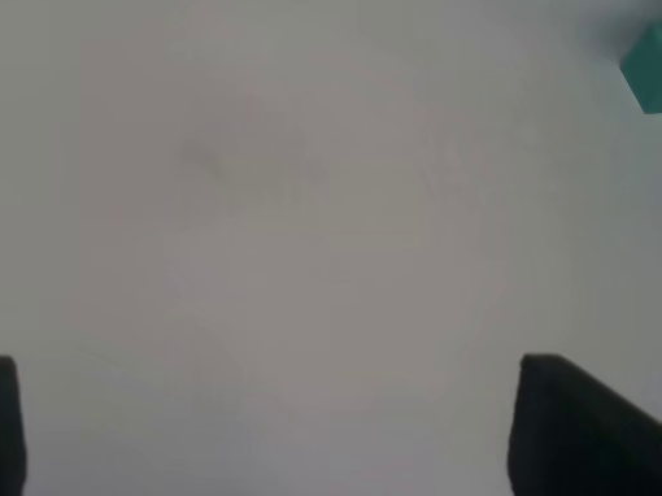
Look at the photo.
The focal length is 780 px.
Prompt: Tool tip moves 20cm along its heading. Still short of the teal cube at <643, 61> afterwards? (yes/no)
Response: yes

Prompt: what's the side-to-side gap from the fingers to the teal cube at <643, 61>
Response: right 22.6cm

